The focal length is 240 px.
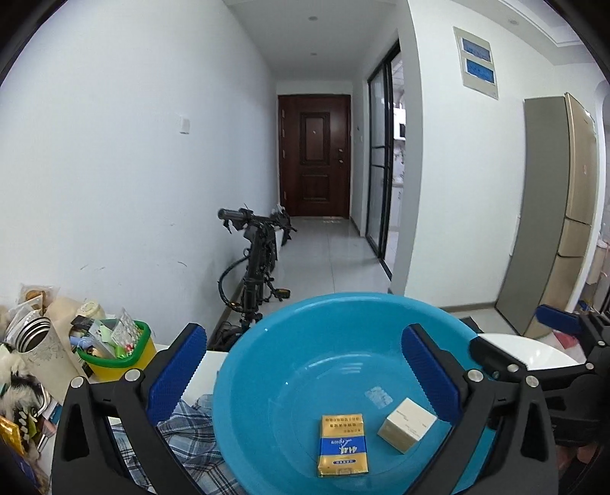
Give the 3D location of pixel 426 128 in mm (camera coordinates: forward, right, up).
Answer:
(1063, 697, 737)

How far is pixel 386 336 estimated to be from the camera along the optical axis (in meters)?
0.344

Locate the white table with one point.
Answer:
(534, 352)

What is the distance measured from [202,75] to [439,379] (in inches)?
59.49

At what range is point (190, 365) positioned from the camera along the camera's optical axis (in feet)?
0.289

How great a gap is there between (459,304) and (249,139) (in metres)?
2.353

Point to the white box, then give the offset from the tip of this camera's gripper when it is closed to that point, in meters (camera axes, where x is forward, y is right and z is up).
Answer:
(406,425), offset (0.062, 0.114, -0.153)

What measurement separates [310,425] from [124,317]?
1.021ft

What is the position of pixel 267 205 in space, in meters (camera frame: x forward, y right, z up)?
(2.976, -0.492, 0.671)

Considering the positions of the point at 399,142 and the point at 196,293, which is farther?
the point at 399,142

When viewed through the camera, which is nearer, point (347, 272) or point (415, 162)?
point (415, 162)

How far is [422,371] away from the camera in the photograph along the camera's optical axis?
0.267 feet

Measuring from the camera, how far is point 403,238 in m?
1.533

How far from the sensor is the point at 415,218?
1321 mm

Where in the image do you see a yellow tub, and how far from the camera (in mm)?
[123,363], 224 mm

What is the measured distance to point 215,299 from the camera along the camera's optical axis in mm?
1403

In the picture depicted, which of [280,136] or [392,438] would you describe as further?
[280,136]

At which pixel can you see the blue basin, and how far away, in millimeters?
(267, 366), 283 millimeters

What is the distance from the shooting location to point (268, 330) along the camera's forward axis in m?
0.300

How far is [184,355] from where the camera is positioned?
0.083m

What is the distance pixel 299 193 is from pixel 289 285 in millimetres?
2274

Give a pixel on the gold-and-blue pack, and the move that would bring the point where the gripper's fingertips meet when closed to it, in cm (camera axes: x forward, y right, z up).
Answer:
(343,444), offset (7.5, 4.5, -18.3)
